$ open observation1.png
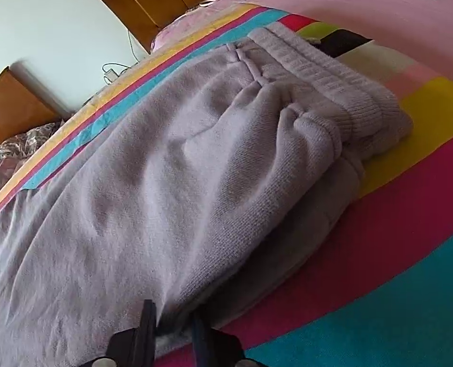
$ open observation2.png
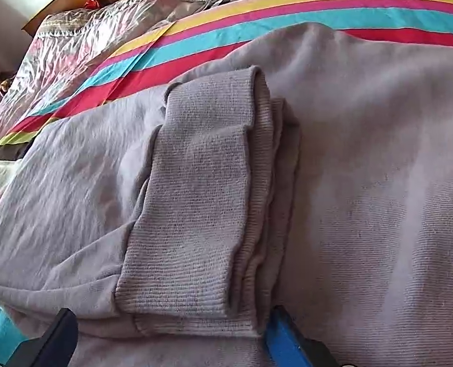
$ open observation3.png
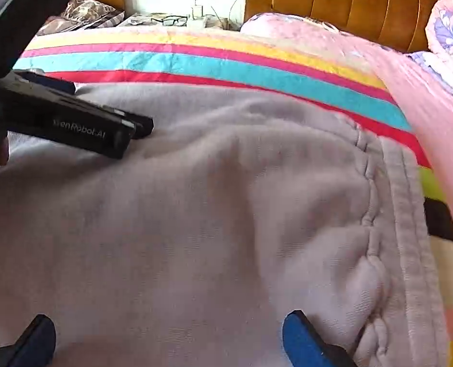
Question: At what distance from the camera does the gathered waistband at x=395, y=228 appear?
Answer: 15 centimeters.

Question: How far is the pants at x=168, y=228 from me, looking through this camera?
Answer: 14 centimeters.

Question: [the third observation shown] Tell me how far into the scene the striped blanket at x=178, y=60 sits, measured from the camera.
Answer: 35 centimeters.

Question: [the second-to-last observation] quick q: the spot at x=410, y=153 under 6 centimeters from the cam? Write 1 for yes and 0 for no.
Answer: 0

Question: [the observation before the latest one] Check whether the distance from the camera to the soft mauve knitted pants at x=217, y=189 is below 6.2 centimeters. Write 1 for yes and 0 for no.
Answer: 0

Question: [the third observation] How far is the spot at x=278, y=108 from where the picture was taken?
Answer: 22 centimeters.

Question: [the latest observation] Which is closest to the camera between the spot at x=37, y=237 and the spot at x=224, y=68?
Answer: The spot at x=37, y=237.

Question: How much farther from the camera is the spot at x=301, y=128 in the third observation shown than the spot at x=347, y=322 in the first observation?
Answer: 8 centimeters.

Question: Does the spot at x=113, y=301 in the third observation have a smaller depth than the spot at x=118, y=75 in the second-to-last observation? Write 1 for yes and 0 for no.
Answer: 1

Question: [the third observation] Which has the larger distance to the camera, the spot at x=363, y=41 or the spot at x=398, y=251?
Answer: The spot at x=363, y=41.

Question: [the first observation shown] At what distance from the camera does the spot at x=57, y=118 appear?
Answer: 150 centimeters.

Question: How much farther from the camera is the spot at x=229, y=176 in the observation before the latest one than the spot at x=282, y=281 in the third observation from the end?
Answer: 2 centimeters.

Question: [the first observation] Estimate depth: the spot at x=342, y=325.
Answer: 11 centimeters.

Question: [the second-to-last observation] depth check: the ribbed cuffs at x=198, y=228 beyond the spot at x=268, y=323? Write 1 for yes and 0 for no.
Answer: 1

